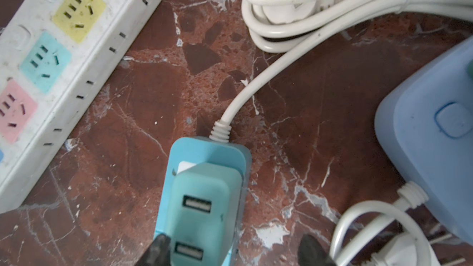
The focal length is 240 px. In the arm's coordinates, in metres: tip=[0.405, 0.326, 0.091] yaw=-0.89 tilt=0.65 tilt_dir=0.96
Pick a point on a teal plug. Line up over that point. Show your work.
Teal plug: pixel (200, 214)
Spot straight below the gripper: (231, 239)
Offset right in the picture ≈ -0.012 m
Offset up in the picture ≈ 0.010 m
Picture right, in the arm's axes = (cos(yaw), sin(yaw)) = (cos(-0.89), sin(-0.89)) = (0.629, -0.777)
Picture up, in the arm's axes = (-sin(yaw), cos(yaw)) = (0.777, 0.629)
Move = offset right × picture right + offset up × picture up = -0.012 × (0.629, -0.777) + 0.010 × (0.777, 0.629) = (0.000, 0.016) m
Target = tip + move = (0.405, 0.326) + (0.000, 0.016) = (0.405, 0.342) m
Length of the move = √(0.000² + 0.016²) = 0.016 m
Lined up already (within 0.02 m)? 0.016 < 0.02, so yes
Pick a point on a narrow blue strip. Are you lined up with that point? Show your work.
Narrow blue strip: pixel (195, 147)
Spot straight below the gripper: (231, 239)
Offset right in the picture ≈ -0.031 m
Offset up in the picture ≈ 0.035 m
Picture right, in the arm's axes = (cos(yaw), sin(yaw)) = (cos(-0.89), sin(-0.89)) = (0.629, -0.777)
Picture up, in the arm's axes = (-sin(yaw), cos(yaw)) = (0.777, 0.629)
Move = offset right × picture right + offset up × picture up = -0.031 × (0.629, -0.777) + 0.035 × (0.777, 0.629) = (0.008, 0.046) m
Target = tip + move = (0.405, 0.326) + (0.008, 0.046) = (0.413, 0.372) m
Length of the move = √(0.008² + 0.046²) = 0.047 m
Lined up (within 0.02 m)? 0.047 ≥ 0.02, so no
